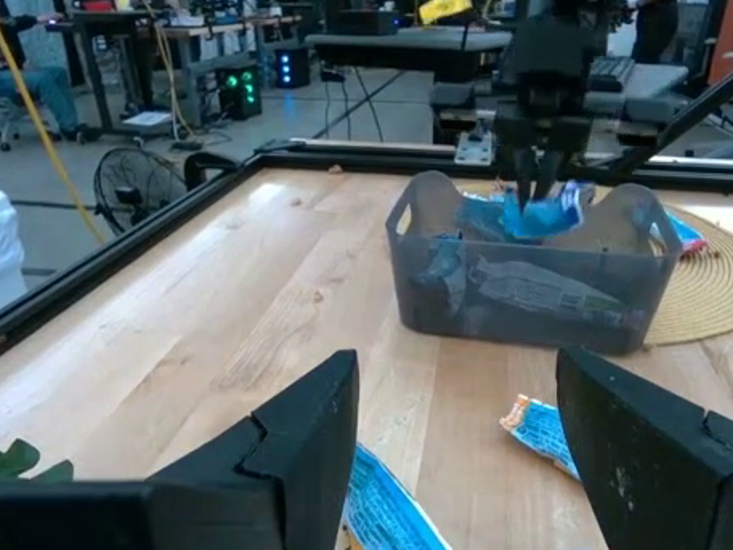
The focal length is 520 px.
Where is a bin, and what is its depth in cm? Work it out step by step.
Location: (558, 292)
Edge pixels: (391, 254), (671, 272)
Size in pixels = √((671 - 391)² + (272 - 254)²) = 281 px
Physical size ≈ 18.3 cm
Depth = focal length × physical size / size in pixels = 520 × 18.3 / 281 = 33.9 cm
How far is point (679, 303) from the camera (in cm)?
43.1
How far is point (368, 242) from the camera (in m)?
0.54
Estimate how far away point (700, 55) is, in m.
4.61
